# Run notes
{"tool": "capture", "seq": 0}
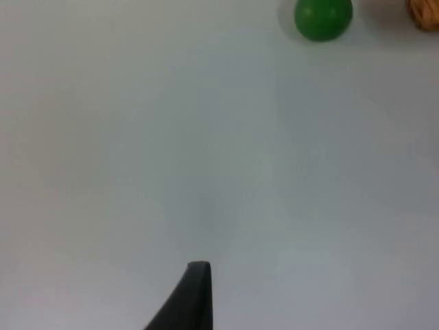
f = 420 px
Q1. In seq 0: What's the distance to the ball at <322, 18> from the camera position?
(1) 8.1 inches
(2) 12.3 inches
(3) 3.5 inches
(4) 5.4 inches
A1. (2)

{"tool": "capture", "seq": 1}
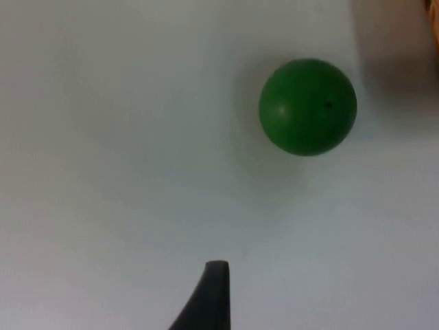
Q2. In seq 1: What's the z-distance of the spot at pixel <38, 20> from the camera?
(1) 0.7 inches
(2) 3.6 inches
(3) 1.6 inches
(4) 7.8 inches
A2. (4)

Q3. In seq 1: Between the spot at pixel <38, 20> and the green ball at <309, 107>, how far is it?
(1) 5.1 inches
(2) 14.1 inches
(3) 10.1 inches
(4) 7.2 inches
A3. (1)

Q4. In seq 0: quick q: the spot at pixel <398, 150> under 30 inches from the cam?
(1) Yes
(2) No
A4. (1)

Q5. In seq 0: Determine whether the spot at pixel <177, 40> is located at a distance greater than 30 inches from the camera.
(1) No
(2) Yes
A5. (1)

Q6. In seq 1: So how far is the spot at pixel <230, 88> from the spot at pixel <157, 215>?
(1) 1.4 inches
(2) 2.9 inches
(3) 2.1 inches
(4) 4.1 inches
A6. (2)

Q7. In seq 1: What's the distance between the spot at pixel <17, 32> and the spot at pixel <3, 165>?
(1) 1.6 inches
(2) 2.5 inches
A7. (2)

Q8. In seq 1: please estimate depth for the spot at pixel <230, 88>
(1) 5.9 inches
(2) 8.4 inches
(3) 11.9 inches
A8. (2)

